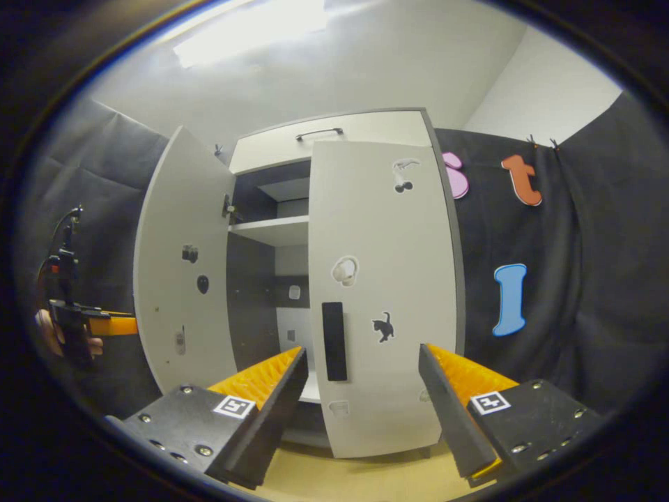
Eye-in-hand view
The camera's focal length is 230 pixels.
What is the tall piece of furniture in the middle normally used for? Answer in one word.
Storage
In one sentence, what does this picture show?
A fisheye view past two gripper fingers shows a white cabinet with its doors open, decorated with stickers, in front of black curtains with colourful letter shapes.
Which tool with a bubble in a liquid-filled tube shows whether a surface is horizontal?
A spirit level
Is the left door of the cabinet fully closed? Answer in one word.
No
From where this photo was taken, how far away is the white shelf at 268,230, in centimetres? Number only.
52.5
Is point 395,180 nearer than 30 centimetres to the camera or not? Write 1 for yes and 0 for no.
0
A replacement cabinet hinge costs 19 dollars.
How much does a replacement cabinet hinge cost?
19 dollars
